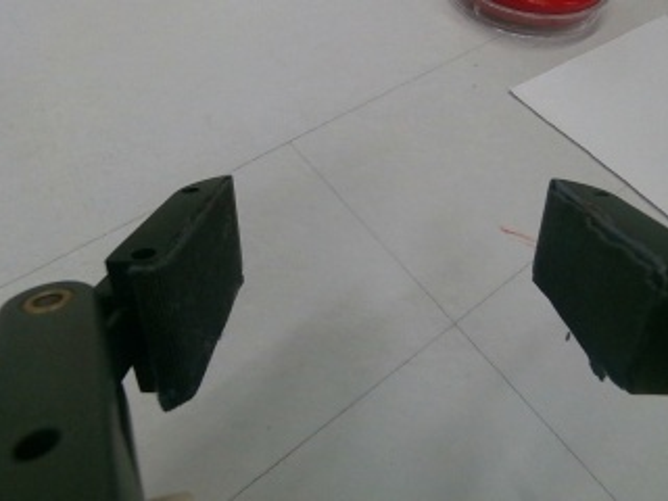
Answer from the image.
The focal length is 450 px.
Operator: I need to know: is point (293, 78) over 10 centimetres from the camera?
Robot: Yes.
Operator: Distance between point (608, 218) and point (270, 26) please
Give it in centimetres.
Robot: 17.6 centimetres.
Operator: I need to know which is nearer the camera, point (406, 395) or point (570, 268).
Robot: Point (570, 268).
